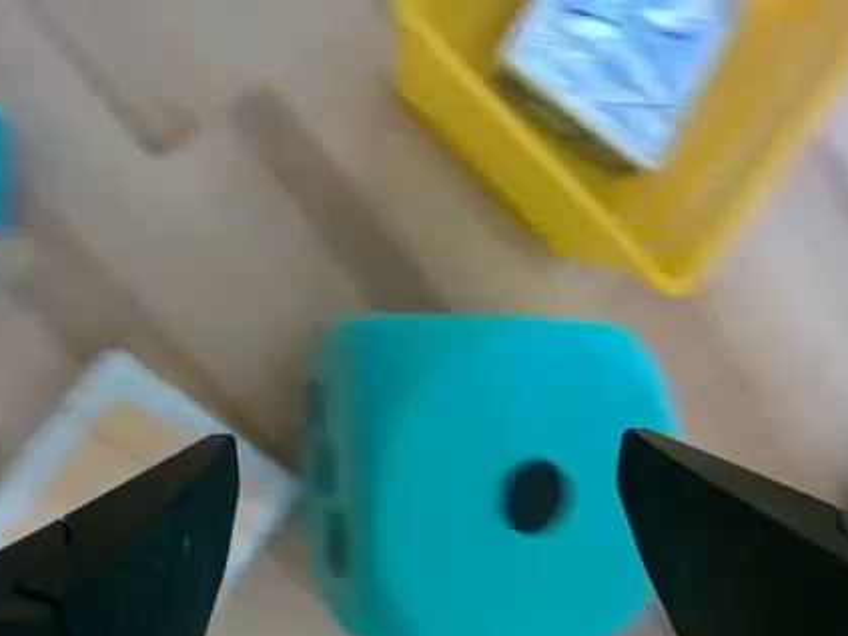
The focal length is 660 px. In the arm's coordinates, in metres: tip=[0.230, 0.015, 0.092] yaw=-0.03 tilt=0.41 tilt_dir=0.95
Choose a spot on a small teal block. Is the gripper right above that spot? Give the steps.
Small teal block: pixel (474, 412)
Going straight down, the gripper lands at: (403, 442)
Error right in the image ≈ 0.016 m
Error up in the image ≈ 0.005 m
Image right, in the arm's axes = (cos(yaw), sin(yaw)) = (cos(-0.03), sin(-0.03)) = (1.000, -0.030)
Image up, in the arm's axes = (-sin(yaw), cos(yaw)) = (0.030, 1.000)
Move = error right * image right + error up * image up = 0.016 * (1.000, -0.030) + 0.005 * (0.030, 1.000) = (0.016, 0.005) m
Goal = tip + move = (0.230, 0.015) + (0.016, 0.005) = (0.246, 0.020) m
Distance to move = sqrt(0.016^2 + 0.005^2) = 0.017 m
Lined up (within 0.02 m)? 0.017 < 0.02, so yes
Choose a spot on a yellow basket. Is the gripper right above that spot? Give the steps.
Yellow basket: pixel (648, 223)
Going straight down, the gripper lands at: (403, 442)
Error right in the image ≈ 0.099 m
Error up in the image ≈ 0.060 m
Image right, in the arm's axes = (cos(yaw), sin(yaw)) = (cos(-0.03), sin(-0.03)) = (1.000, -0.030)
Image up, in the arm's axes = (-sin(yaw), cos(yaw)) = (0.030, 1.000)
Move = error right * image right + error up * image up = 0.099 * (1.000, -0.030) + 0.060 * (0.030, 1.000) = (0.101, 0.057) m
Goal = tip + move = (0.230, 0.015) + (0.101, 0.057) = (0.331, 0.072) m
Distance to move = sqrt(0.101^2 + 0.057^2) = 0.116 m
Lined up (within 0.02 m)? 0.116 >= 0.02, so no
